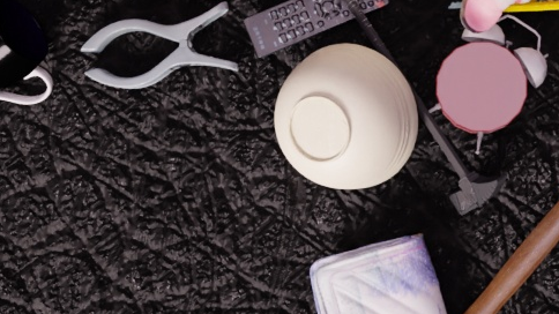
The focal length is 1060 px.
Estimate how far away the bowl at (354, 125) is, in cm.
105.1
